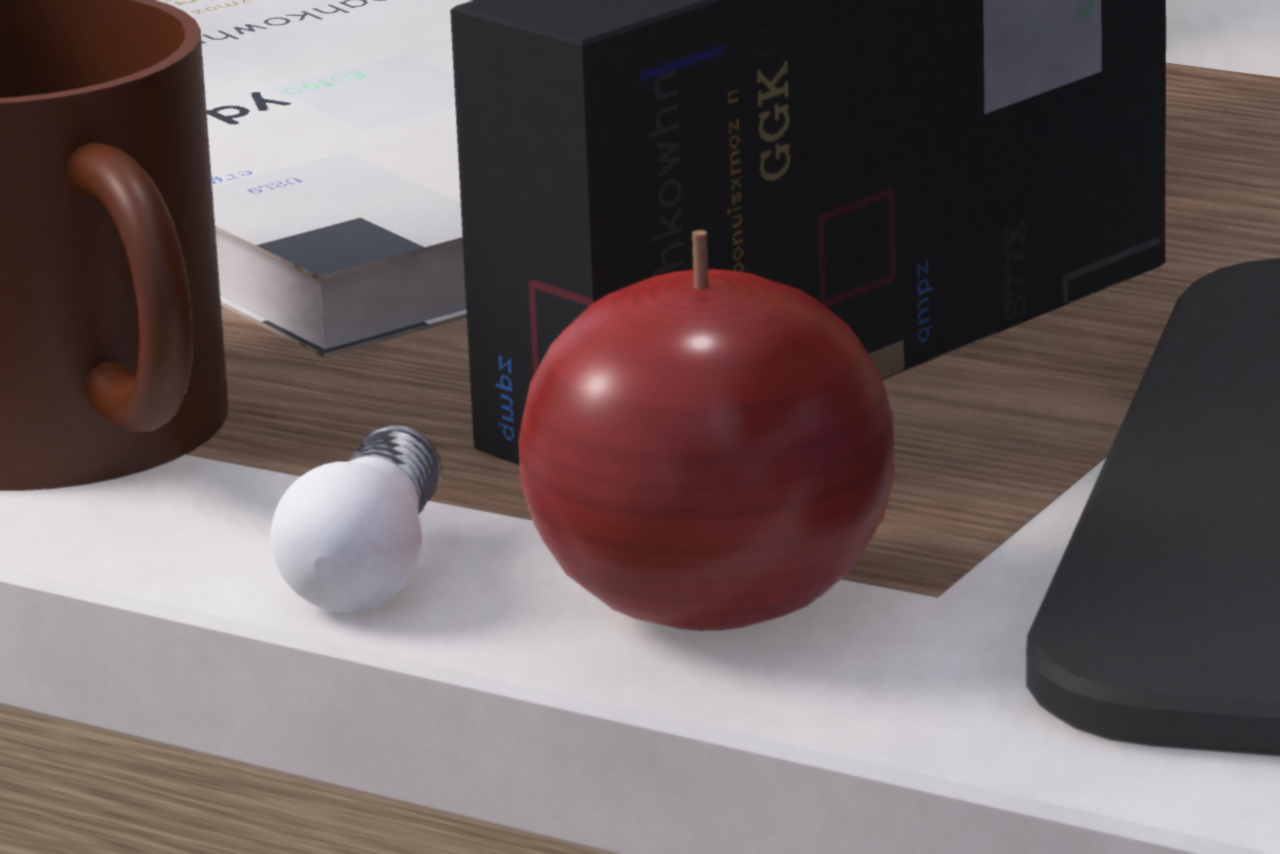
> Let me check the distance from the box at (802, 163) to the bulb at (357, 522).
Approximately 132 millimetres.
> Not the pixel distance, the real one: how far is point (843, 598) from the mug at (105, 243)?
Approximately 162 millimetres.
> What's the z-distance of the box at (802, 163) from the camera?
Approximately 948 millimetres.
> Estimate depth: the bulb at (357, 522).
Approximately 870 millimetres.
